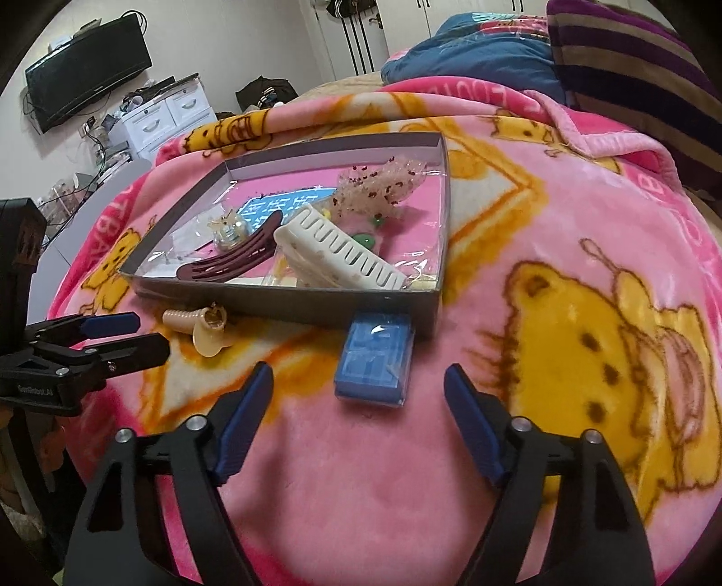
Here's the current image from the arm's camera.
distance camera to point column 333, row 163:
308 millimetres
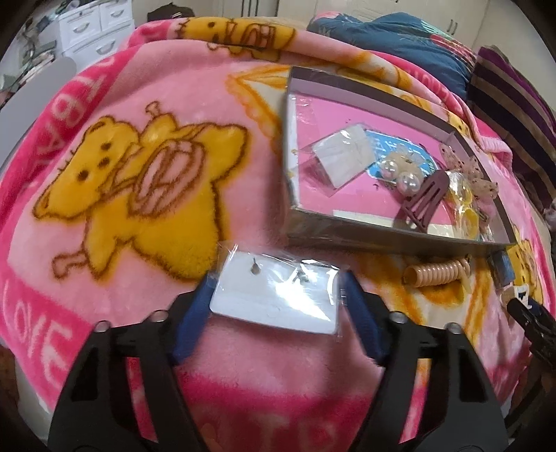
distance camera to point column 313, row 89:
243 millimetres
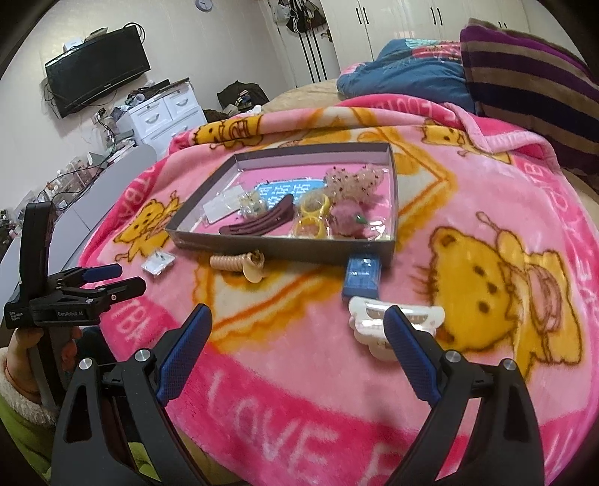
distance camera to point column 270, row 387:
159 millimetres
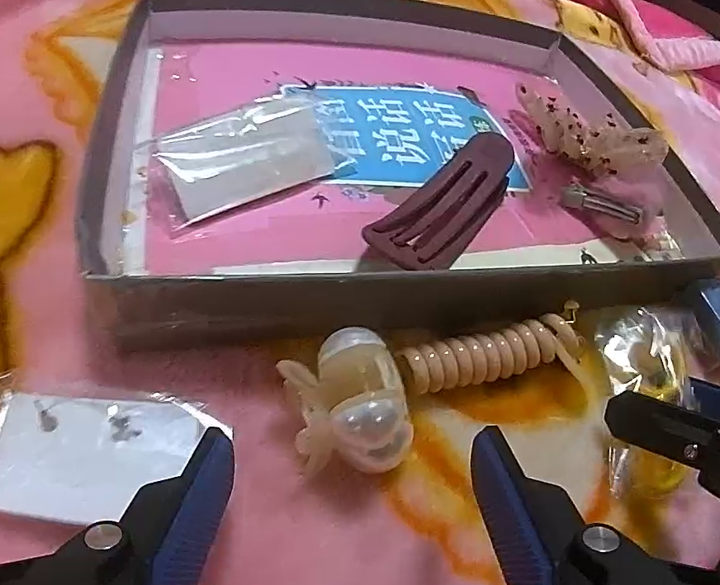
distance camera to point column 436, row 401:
173 millimetres
